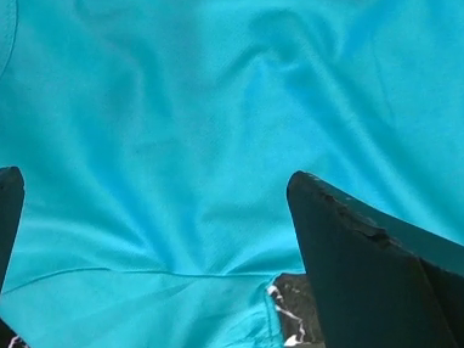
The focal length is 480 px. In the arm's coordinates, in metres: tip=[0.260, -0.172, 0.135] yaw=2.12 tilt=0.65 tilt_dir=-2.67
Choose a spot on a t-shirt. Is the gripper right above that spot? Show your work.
T-shirt: at (162, 17)
Spot straight below the gripper: (146, 109)
Gap right in the image ~ 0.008 m
Gap up in the image ~ 0.050 m
Image right, in the arm's axes = (cos(yaw), sin(yaw)) = (cos(2.12), sin(2.12)) = (-0.522, 0.853)
Image up, in the arm's axes = (-sin(yaw), cos(yaw)) = (-0.853, -0.522)
Move = gap right * image right + gap up * image up = 0.008 * (-0.522, 0.853) + 0.050 * (-0.853, -0.522) = (-0.047, -0.019) m
Goal = tip + move = (0.260, -0.172) + (-0.047, -0.019) = (0.213, -0.191) m
Length of the move = sqrt((-0.047)**2 + (-0.019)**2) = 0.051 m
Lined up (within 0.02 m)? 0.051 >= 0.02, so no
